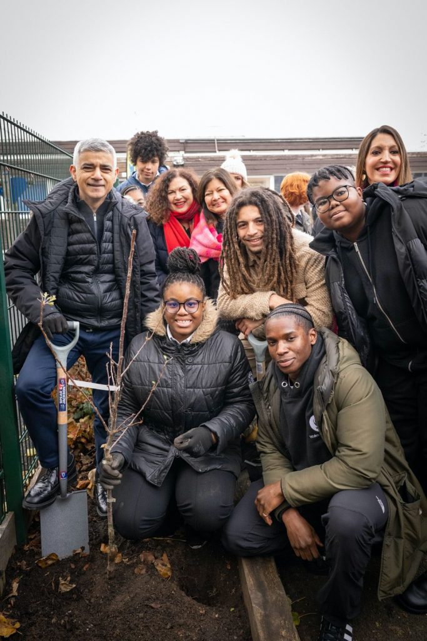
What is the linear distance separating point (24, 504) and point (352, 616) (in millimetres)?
2028

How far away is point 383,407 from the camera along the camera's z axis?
259 centimetres

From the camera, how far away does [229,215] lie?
349 cm

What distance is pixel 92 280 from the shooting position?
3.40 metres

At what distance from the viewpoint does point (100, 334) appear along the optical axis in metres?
3.47

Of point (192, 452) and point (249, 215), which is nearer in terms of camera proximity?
point (192, 452)

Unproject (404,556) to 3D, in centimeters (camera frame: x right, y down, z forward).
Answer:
(98, 121, 251)

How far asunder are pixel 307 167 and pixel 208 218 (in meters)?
7.18

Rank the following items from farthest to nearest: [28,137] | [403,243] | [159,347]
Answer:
1. [28,137]
2. [159,347]
3. [403,243]

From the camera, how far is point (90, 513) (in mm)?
3566

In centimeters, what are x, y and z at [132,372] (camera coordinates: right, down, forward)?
(-53, 34, 317)

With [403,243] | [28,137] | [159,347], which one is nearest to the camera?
[403,243]

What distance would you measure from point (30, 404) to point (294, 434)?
5.29 ft

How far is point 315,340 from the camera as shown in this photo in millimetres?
2758

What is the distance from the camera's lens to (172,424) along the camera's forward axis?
123 inches

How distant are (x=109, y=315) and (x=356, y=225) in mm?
1758

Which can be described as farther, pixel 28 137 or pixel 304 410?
pixel 28 137

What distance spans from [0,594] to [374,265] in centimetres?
283

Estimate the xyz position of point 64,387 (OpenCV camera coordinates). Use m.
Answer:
(-0.93, 0.42, 3.05)

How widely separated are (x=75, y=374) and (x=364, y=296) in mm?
3983

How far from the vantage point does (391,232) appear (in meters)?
2.76

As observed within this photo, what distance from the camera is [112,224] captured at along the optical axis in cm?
345

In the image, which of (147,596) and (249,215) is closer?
(147,596)
